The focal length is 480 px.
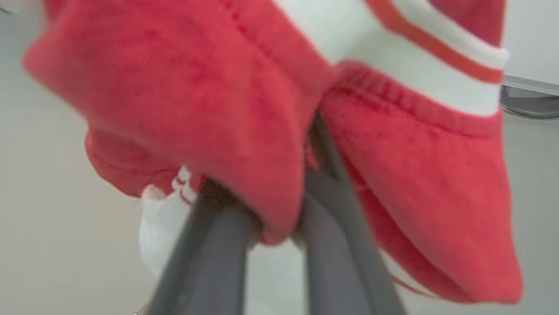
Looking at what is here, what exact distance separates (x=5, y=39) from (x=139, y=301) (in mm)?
839

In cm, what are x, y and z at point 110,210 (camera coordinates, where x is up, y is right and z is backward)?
(-7.9, -25.9, -73.9)

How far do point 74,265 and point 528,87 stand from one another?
0.71 m

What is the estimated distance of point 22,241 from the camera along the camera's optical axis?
0.73 metres

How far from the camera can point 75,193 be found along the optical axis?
771mm

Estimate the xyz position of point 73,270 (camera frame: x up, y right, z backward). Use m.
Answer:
(-0.154, -0.285, -0.680)

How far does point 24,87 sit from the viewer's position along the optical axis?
38.51 inches

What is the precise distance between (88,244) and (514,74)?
0.68 metres

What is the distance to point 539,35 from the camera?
630 mm

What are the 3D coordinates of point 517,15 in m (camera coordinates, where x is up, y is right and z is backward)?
(0.194, 0.328, -0.624)

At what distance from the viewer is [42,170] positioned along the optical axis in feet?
2.67

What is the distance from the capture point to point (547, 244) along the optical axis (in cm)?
61.1

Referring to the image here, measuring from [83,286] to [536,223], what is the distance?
0.61m

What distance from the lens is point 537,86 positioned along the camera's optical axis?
2.273 feet

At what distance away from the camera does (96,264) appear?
0.68 metres

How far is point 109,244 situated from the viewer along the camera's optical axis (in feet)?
2.30
